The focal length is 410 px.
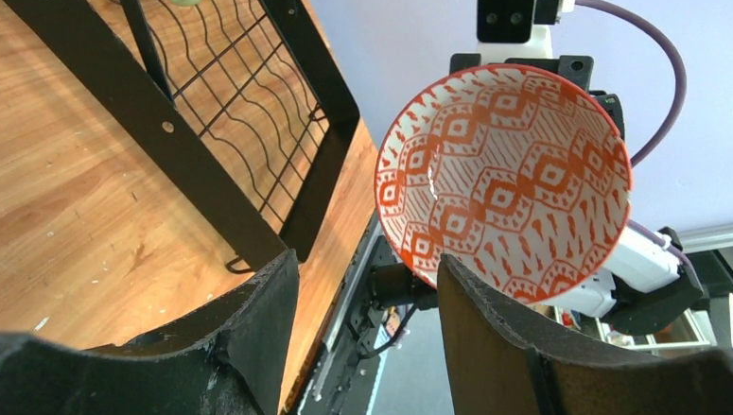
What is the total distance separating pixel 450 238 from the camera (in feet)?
0.756

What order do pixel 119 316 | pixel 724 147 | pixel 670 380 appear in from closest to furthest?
pixel 670 380 < pixel 119 316 < pixel 724 147

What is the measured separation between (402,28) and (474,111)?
0.569 m

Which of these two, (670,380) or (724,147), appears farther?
(724,147)

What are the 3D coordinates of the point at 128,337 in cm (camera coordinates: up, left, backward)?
(-9.0, 16.5, -28.2)

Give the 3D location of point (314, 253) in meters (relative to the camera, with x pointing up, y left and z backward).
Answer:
(-0.058, 0.065, -0.512)

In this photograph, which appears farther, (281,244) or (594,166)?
(281,244)

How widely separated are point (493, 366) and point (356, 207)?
0.566 m

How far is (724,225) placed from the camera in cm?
74.2

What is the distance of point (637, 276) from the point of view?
0.452 metres

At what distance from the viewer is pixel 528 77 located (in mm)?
184

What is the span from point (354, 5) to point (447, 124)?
589 mm

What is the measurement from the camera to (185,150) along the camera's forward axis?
0.962 ft

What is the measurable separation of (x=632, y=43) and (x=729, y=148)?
0.253 m

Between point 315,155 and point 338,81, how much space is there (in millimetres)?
104

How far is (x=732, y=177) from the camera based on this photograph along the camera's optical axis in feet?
2.269

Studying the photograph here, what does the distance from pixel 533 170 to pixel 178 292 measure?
27.7 centimetres

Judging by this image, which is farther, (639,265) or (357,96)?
(357,96)

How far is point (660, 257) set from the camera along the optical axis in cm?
44.3

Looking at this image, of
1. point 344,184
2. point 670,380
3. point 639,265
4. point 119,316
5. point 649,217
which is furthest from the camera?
point 649,217

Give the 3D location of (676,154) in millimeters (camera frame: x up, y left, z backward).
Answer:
(92, -540, -699)

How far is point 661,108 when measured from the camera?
668mm

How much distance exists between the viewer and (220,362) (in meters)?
0.069
